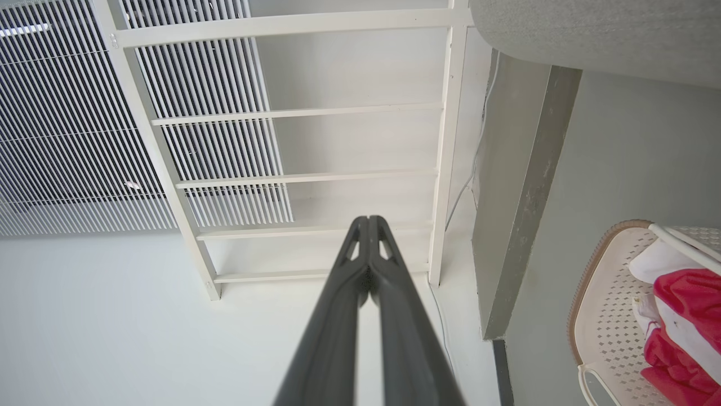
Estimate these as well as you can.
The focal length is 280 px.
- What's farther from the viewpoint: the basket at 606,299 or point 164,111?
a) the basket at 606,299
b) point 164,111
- b)
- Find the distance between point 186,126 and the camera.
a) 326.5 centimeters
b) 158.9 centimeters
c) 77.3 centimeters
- c)
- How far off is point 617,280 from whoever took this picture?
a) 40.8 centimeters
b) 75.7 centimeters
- a)
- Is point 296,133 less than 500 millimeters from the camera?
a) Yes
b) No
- b)
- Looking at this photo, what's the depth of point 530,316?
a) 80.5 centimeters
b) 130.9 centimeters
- a)
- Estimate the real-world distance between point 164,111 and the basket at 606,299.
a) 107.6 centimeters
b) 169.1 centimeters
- a)
